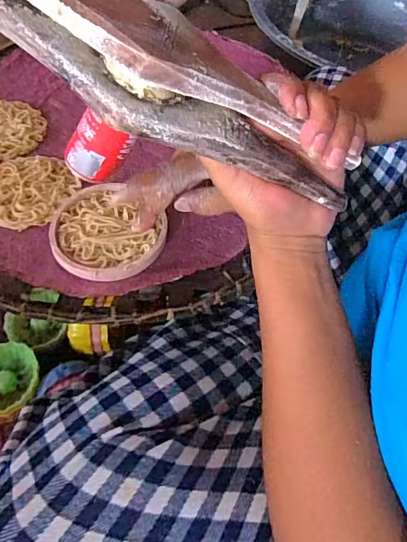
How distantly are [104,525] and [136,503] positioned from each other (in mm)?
18

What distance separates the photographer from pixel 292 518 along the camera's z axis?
277mm

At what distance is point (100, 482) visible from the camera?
301 millimetres

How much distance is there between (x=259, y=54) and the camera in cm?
48.8

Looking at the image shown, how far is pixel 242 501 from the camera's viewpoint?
307 millimetres

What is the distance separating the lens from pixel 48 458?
1.055 feet

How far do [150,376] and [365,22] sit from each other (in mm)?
820

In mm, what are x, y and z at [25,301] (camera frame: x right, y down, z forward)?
(-120, 11, 334)

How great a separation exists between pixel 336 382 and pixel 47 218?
9.60 inches

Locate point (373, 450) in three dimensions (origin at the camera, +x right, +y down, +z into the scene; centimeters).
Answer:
(9.3, 8.7, 27.1)

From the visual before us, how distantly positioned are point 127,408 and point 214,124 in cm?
20.2

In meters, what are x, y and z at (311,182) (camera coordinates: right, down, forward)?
(0.066, -0.056, 0.258)

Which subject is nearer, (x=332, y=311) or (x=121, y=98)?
(x=121, y=98)

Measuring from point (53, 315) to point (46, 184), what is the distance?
11.2 centimetres

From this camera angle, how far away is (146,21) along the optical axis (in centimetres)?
19.7

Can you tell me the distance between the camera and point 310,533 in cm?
27.2

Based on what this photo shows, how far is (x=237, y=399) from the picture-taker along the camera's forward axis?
0.367m

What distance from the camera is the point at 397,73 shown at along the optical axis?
33.1cm

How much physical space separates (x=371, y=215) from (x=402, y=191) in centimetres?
4.1
